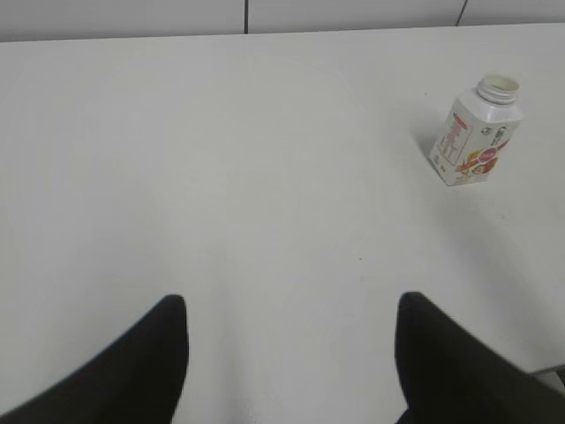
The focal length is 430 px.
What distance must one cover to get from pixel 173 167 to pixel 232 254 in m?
0.136

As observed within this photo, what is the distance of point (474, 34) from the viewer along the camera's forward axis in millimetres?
714

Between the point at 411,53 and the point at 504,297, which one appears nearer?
the point at 504,297

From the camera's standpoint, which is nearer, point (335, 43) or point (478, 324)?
point (478, 324)

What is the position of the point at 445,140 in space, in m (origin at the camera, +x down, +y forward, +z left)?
(-0.060, 0.457, -0.170)

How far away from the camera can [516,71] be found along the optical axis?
0.640 metres

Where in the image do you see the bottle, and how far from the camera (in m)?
[477, 132], 0.414 m

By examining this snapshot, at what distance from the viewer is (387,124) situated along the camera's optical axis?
54.6 centimetres

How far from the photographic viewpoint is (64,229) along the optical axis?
411 millimetres

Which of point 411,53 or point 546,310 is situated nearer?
point 546,310

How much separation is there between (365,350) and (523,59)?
0.550 meters

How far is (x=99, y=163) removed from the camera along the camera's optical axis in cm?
47.3

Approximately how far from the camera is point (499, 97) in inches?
15.61

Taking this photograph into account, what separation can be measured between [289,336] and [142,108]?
348 millimetres

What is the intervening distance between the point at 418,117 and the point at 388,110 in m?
0.038

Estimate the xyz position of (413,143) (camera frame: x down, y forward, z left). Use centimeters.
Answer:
(-6.5, 52.1, -15.7)

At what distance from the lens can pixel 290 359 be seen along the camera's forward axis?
0.337 metres

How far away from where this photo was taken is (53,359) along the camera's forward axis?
329 mm
